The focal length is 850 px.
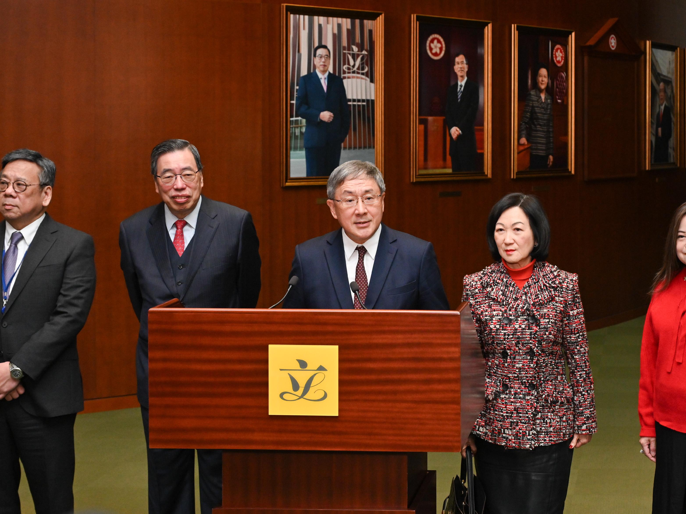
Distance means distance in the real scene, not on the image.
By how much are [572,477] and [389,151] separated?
3.09 meters

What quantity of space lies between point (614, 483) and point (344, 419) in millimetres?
3099

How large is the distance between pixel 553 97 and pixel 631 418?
3.49m

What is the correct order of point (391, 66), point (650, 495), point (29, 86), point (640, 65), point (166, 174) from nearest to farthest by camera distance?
point (166, 174)
point (650, 495)
point (29, 86)
point (391, 66)
point (640, 65)

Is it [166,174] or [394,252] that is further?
[166,174]

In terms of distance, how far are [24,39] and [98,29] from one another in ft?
1.56

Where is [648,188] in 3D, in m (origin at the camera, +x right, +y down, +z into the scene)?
(3.45, -0.77, 9.51)

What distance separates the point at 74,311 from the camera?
10.6 feet

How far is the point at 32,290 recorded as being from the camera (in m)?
3.21

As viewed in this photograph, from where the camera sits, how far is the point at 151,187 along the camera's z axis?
594 centimetres

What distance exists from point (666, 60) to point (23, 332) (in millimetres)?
8638

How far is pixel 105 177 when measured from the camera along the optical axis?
5.80 m

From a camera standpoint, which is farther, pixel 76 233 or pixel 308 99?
pixel 308 99

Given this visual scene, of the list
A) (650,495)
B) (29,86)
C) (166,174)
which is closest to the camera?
(166,174)

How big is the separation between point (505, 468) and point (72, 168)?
3979mm

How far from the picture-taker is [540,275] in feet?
9.03

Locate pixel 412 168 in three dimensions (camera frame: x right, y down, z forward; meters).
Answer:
(0.56, -0.72, 6.89)

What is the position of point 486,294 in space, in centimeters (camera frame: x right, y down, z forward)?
(47, 12, 276)

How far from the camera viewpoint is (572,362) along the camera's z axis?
2.77 metres

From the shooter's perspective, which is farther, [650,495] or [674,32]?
[674,32]

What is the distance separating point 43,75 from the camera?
5.61 metres

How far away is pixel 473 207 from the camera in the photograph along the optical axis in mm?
7379

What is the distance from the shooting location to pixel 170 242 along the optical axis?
10.8ft
